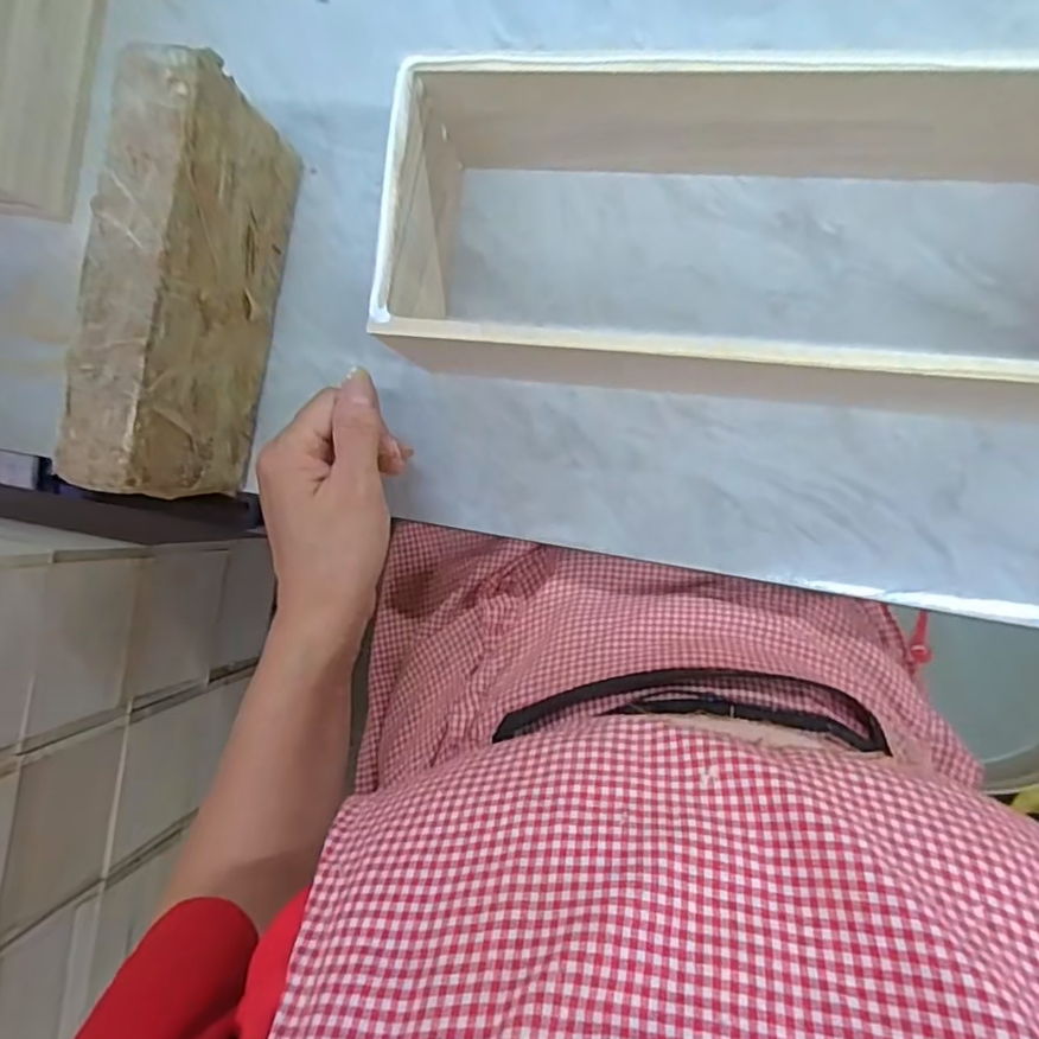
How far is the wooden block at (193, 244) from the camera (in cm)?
36.6
